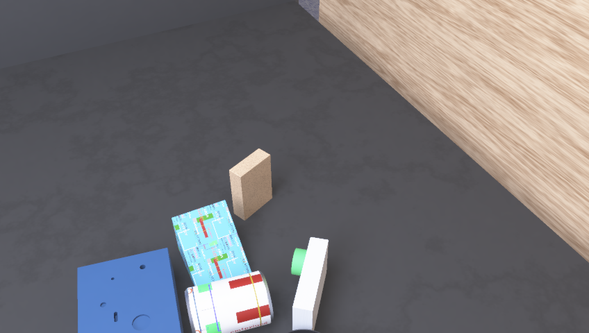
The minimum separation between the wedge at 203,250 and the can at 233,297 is 1.9 cm.
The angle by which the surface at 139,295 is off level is 0°.
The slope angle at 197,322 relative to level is 52°.
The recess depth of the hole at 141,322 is 0.3 cm.
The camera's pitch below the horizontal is 43°.
